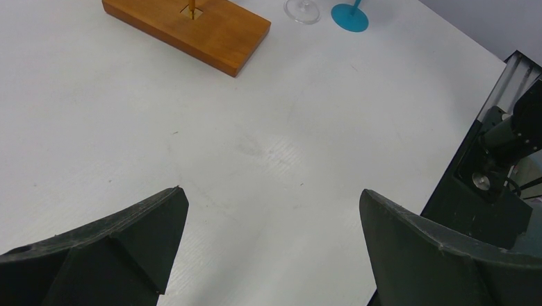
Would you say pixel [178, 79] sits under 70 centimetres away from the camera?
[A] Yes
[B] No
[A]
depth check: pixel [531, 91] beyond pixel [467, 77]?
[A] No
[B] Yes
[A]
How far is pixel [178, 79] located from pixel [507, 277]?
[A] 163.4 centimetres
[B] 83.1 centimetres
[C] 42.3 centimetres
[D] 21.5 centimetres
[C]
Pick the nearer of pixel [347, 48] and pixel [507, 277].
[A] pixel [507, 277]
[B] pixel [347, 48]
[A]
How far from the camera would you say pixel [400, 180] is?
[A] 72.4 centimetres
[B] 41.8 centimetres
[B]
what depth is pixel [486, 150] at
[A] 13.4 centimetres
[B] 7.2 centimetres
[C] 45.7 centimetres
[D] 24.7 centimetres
[C]
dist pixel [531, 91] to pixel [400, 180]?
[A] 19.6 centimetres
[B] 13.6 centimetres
[A]
